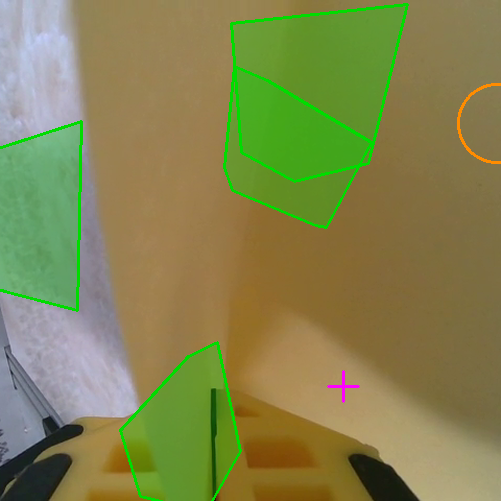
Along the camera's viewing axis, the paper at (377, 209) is 9.5 centimeters out.
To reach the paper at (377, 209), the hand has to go right.
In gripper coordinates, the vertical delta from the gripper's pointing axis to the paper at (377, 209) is 4.1 centimeters up.
